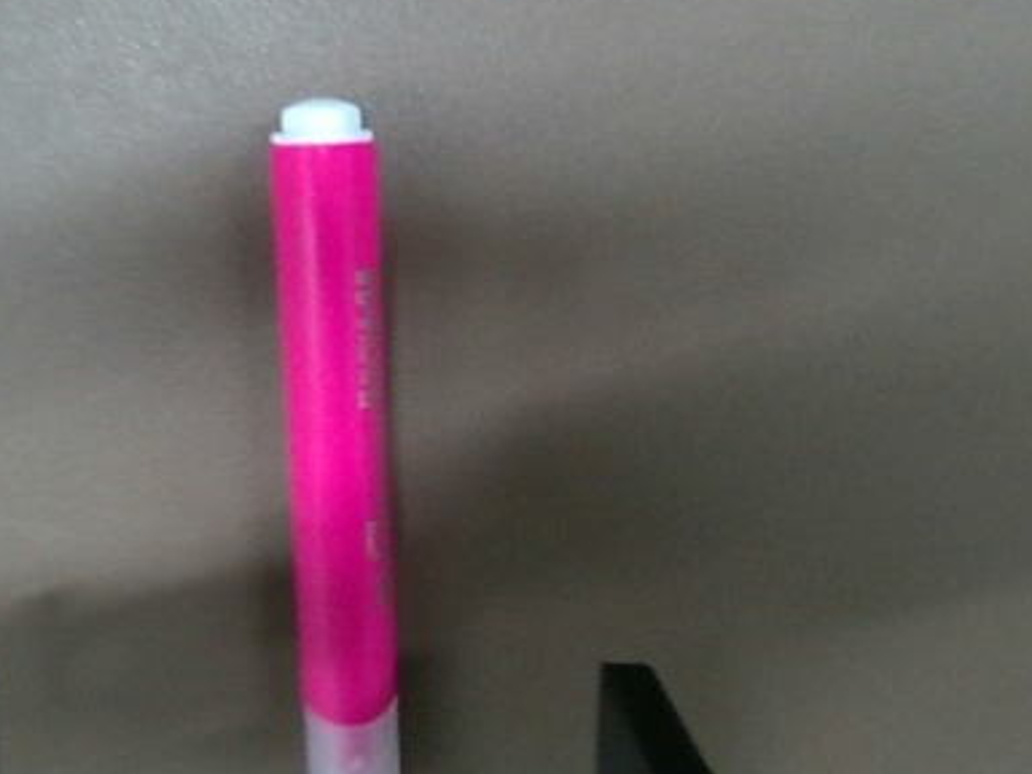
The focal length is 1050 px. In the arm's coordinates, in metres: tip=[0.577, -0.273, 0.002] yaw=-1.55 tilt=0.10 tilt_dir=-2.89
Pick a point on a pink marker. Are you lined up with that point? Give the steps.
Pink marker: at (321, 149)
Where the gripper would land: (297, 687)
Offset right in the image ≈ 0.006 m
Offset up in the image ≈ 0.085 m
Image right, in the arm's axes = (cos(yaw), sin(yaw)) = (cos(-1.55), sin(-1.55)) = (0.021, -1.000)
Image up, in the arm's axes = (-sin(yaw), cos(yaw)) = (1.000, 0.021)
Move = offset right × image right + offset up × image up = 0.006 × (0.021, -1.000) + 0.085 × (1.000, 0.021) = (0.085, -0.004) m
New position = tip + move = (0.577, -0.273) + (0.085, -0.004) = (0.662, -0.277) m
Distance to move = √(0.085² + (-0.004)²) = 0.085 m
Lined up (within 0.02 m)? 0.085 ≥ 0.02, so no
